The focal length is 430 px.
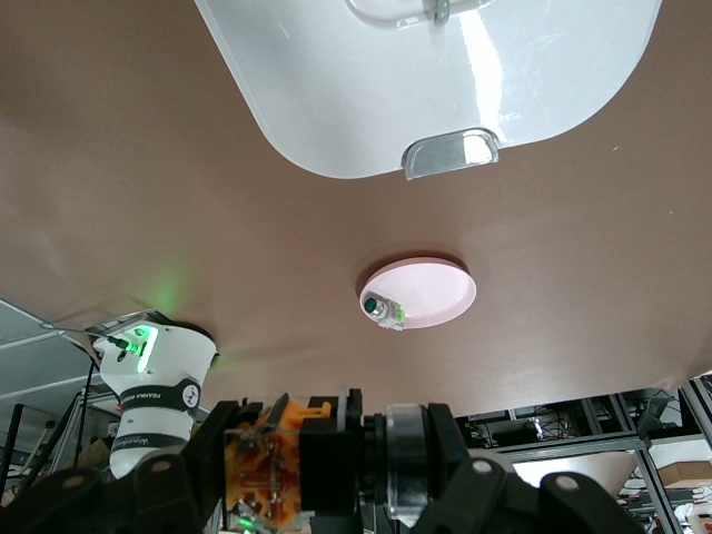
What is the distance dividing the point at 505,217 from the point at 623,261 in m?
0.230

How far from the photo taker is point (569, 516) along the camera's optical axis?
0.307 feet

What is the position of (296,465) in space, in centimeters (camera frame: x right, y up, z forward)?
(-1.9, -5.9, 13.1)

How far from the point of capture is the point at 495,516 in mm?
97

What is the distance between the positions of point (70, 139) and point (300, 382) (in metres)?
0.661

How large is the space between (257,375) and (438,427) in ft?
2.757

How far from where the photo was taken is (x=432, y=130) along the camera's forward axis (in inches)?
10.95

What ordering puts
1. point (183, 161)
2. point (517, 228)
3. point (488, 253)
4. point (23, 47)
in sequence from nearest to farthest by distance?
1. point (23, 47)
2. point (183, 161)
3. point (517, 228)
4. point (488, 253)

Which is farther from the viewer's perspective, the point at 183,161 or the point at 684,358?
the point at 684,358

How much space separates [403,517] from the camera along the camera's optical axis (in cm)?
13.1

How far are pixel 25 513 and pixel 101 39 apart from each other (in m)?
0.405

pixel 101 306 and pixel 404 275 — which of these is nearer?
pixel 404 275

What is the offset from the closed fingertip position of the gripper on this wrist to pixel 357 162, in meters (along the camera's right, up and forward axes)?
(0.009, 0.137, 0.134)

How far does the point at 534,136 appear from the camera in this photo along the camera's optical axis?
28.4cm

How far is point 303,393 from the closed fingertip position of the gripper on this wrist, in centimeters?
87.6

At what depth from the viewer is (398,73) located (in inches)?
9.74

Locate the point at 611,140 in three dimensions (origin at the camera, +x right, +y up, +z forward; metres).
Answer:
(0.275, 0.143, 0.467)

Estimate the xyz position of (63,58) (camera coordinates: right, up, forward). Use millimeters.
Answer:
(-264, 190, 382)

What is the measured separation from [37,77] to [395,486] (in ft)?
1.555

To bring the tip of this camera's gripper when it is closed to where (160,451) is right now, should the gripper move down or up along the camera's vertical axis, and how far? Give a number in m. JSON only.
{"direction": "down", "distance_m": 0.209}

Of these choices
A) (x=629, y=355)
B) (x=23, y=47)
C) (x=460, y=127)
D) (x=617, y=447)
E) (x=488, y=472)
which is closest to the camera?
(x=488, y=472)

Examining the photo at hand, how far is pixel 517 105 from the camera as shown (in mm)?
265

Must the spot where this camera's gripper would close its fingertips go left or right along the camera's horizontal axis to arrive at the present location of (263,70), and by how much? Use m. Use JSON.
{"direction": "left", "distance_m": 0.045}

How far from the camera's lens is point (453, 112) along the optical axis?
268 millimetres

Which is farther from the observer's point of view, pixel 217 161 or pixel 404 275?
pixel 404 275

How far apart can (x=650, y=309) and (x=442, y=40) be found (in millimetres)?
726

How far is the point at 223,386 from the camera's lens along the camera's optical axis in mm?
966
